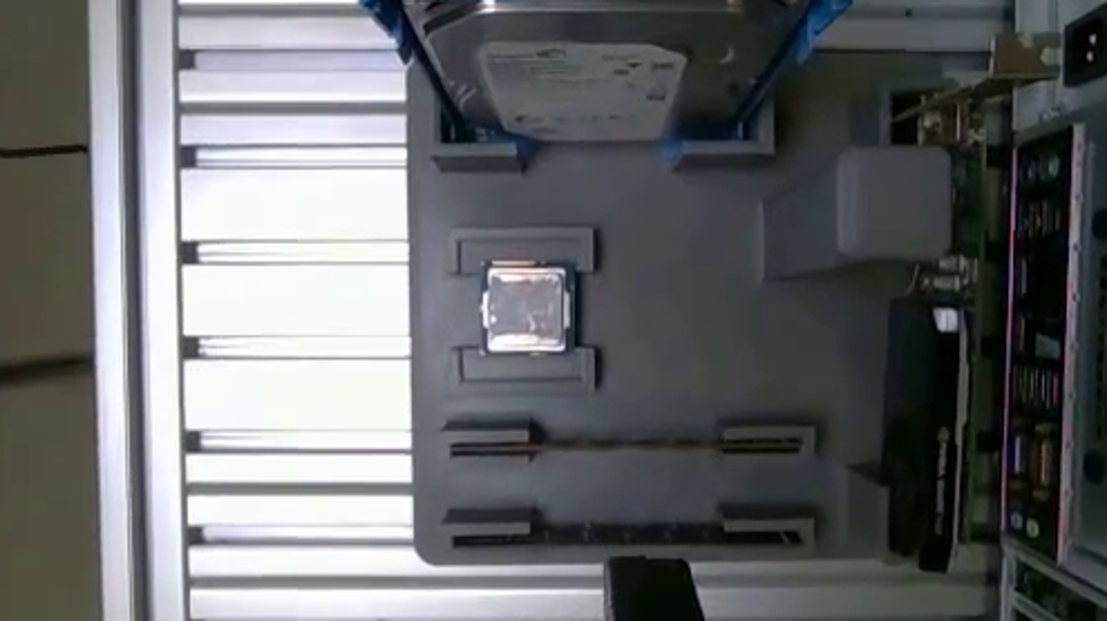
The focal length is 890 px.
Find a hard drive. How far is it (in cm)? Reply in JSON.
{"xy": [600, 34], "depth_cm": 22.6}
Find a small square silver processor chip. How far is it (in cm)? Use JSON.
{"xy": [526, 304], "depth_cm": 34.3}
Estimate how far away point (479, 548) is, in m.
0.342
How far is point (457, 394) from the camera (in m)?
0.353
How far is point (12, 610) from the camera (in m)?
1.171
